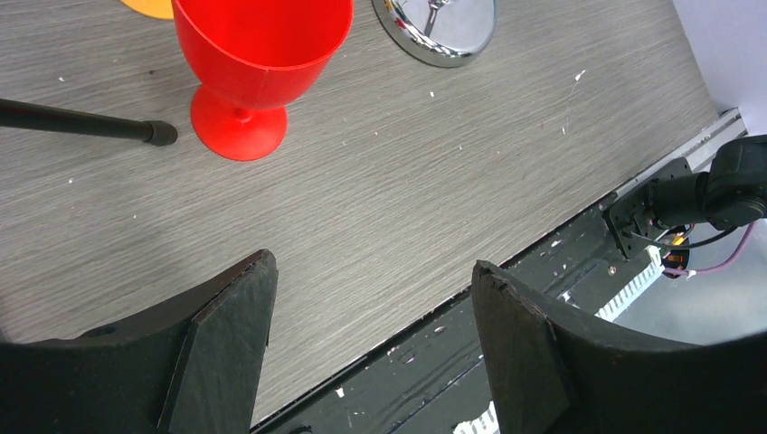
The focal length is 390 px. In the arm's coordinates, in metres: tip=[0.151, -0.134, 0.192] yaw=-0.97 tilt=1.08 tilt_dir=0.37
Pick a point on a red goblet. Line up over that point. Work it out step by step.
Red goblet: at (260, 44)
Spot straight below the gripper: (285, 274)
Offset right in the image ≈ -0.038 m
Offset up in the image ≈ 0.143 m
Image right, in the arm's axes = (cos(yaw), sin(yaw)) = (cos(-0.97), sin(-0.97)) = (0.565, -0.825)
Image up, in the arm's axes = (-sin(yaw), cos(yaw)) = (0.825, 0.565)
Move = offset right * image right + offset up * image up = -0.038 * (0.565, -0.825) + 0.143 * (0.825, 0.565) = (0.097, 0.112) m
Target = tip + move = (0.151, -0.134) + (0.097, 0.112) = (0.248, -0.022) m
Distance to move = sqrt(0.097^2 + 0.112^2) = 0.148 m
Lined up before the move (within 0.02 m)? 0.148 >= 0.02, so no
